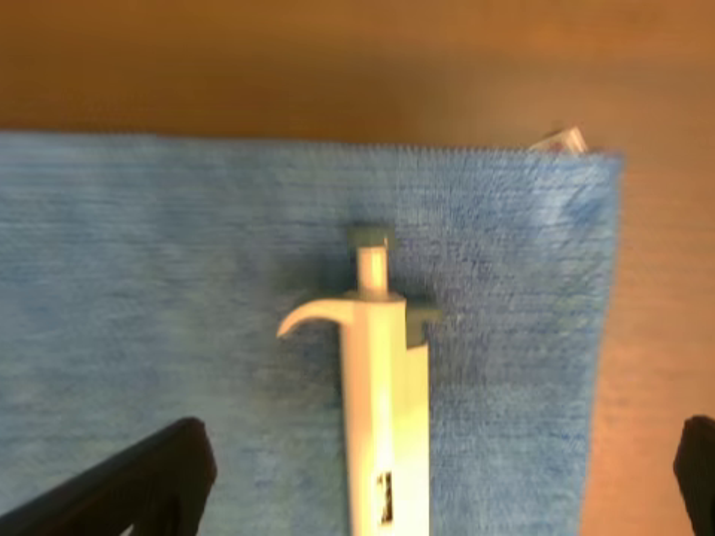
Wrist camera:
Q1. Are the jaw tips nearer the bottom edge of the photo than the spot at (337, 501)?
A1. No.

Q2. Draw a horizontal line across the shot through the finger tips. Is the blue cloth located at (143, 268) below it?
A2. No.

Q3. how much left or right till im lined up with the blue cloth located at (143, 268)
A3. Left: 4.3 inches.

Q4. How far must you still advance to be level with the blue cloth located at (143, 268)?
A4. 3.1 inches.

